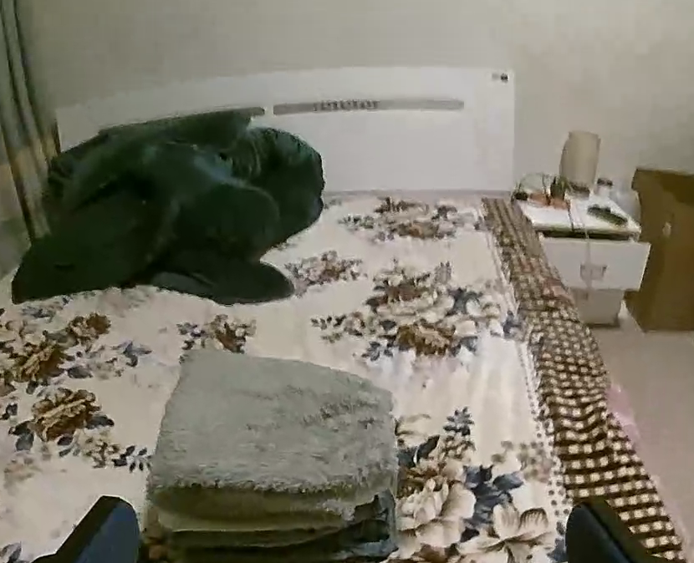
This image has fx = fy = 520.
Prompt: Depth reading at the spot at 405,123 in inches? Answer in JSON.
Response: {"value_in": 67.9}

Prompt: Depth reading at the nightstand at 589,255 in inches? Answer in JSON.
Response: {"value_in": 62.2}

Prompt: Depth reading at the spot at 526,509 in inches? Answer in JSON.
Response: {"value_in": 26.2}

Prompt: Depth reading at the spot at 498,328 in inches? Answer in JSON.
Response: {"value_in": 41.7}

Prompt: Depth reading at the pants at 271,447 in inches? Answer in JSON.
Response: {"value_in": 21.1}

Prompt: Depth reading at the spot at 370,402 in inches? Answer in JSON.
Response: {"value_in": 23.6}

